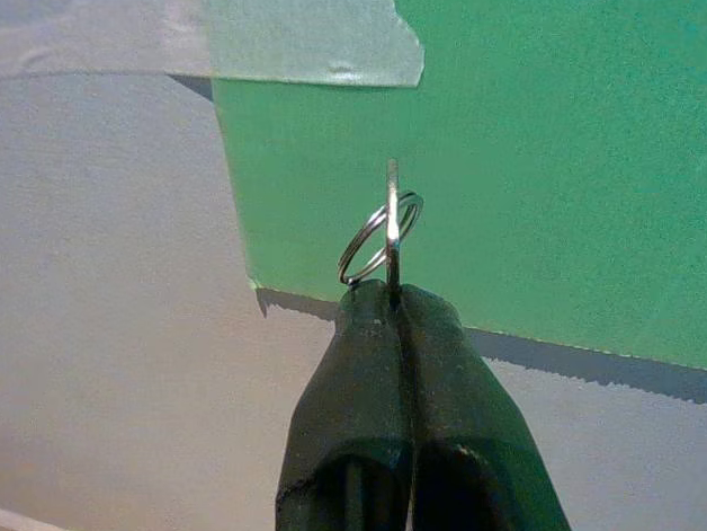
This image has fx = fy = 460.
Prompt: Which is at less depth: point (549, 350) or point (144, 265)? Tell me briefly.
Response: Measured from the camera, the closer of point (549, 350) and point (144, 265) is point (549, 350).

Prompt: Is point (569, 69) in excess of 20 cm from the lens?
Response: no

Prompt: how much deeper in the frame is point (176, 449) than point (597, 373)
Tell me briefly.
Response: Measured from the camera, point (176, 449) sits behind point (597, 373) by 15.2 cm.

Prompt: What is the Euclidean distance between point (549, 350) and point (194, 443)? Tell me briefly.
Response: Straight-line distance, point (549, 350) to point (194, 443): 26.6 cm.

Prompt: distance from camera to point (194, 443)? Tell me briefly.
Response: Seen from the camera, point (194, 443) lies at a depth of 33.8 cm.

Prompt: Can you tell how far point (661, 365) is from the camera? Tell me briefly.
Response: From the viewpoint of this photo, point (661, 365) is 18.8 cm away.

